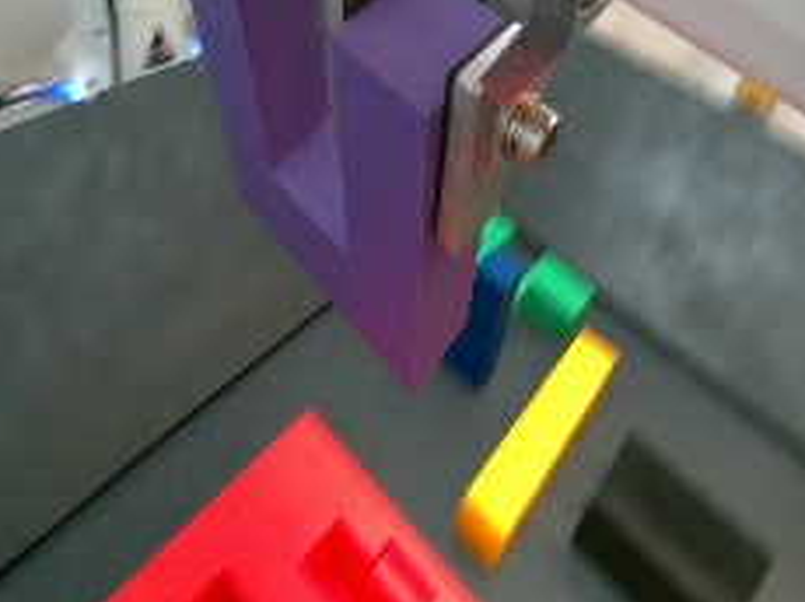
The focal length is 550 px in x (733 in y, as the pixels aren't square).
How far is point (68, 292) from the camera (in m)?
0.398
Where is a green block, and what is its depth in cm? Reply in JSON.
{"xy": [554, 295], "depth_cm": 56.1}
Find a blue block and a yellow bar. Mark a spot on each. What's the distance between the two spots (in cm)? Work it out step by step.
Blue block: pixel (474, 355), depth ~ 49.7 cm
Yellow bar: pixel (516, 477), depth ~ 41.9 cm
Difference across the image ~ 6.5 cm
Depth difference = 49.7 - 41.9 = 7.8 cm
Total distance = sqrt(difference across the image**2 + depth difference**2) = sqrt(6.5**2 + 7.8**2) = 10.2 cm
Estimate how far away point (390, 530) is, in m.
0.362
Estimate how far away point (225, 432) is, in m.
0.454
